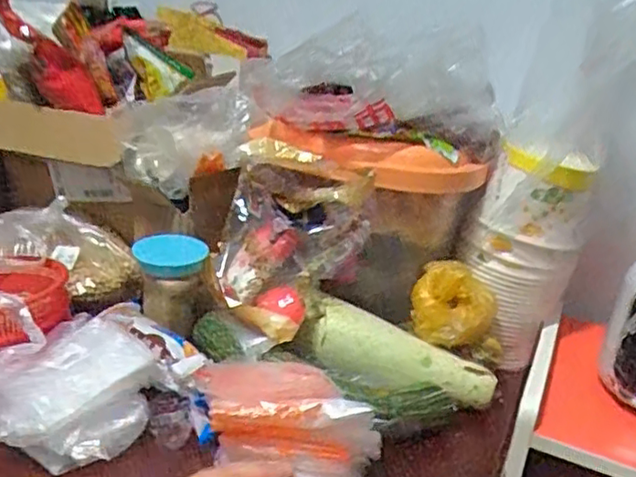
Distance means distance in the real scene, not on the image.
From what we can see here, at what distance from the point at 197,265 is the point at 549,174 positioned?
1.304ft

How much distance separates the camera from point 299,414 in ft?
1.713

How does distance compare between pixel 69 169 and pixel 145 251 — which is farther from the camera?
pixel 69 169

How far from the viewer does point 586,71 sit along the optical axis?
0.654 m

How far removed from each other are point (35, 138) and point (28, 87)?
90 mm

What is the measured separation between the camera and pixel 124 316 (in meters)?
0.693

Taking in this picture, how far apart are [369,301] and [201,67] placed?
1.441 feet

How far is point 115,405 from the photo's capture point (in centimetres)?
56.7

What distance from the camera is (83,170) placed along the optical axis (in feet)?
2.651

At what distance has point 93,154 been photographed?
76.9cm

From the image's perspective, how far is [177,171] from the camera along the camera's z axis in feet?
2.429

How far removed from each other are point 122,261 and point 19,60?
11.61 inches

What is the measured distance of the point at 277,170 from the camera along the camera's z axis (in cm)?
70.5

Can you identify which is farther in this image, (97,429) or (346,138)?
(346,138)

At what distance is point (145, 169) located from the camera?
0.753m

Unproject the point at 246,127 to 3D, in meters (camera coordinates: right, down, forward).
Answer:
(-0.092, -0.143, 0.814)

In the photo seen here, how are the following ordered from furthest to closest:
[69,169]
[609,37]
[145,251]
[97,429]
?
[69,169], [145,251], [609,37], [97,429]

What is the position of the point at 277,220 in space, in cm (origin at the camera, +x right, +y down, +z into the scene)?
(-4.4, -1.9, 68.1)

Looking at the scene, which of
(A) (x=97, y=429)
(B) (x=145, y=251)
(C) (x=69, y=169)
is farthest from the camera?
(C) (x=69, y=169)

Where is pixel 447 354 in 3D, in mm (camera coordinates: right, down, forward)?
(138, 123, 674)

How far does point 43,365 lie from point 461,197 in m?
0.466

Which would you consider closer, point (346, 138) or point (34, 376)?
point (34, 376)

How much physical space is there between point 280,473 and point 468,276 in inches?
13.88
